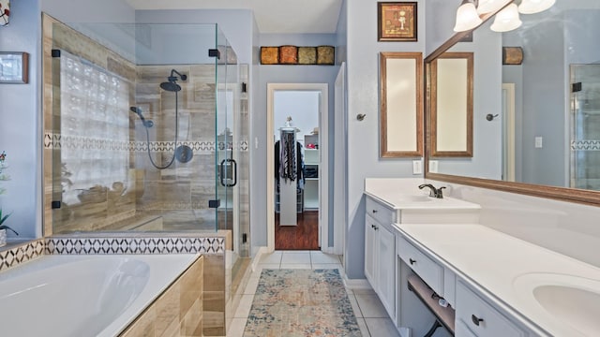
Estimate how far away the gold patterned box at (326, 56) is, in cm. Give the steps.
Edges: (325, 45), (325, 65)
Physical size ≈ 24.2 cm
Size in the image = 65 - 45 = 20 px
Focal length ≈ 270 px
Depth = focal length · physical size / size in the image = 270 · 24.2 / 20 = 326.7 cm
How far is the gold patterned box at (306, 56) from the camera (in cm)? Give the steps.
Edges: (297, 55), (316, 55)
Physical size ≈ 22.8 cm
Size in the image = 316 - 297 = 19 px
Depth = focal length · physical size / size in the image = 270 · 22.8 / 19 = 324.0 cm
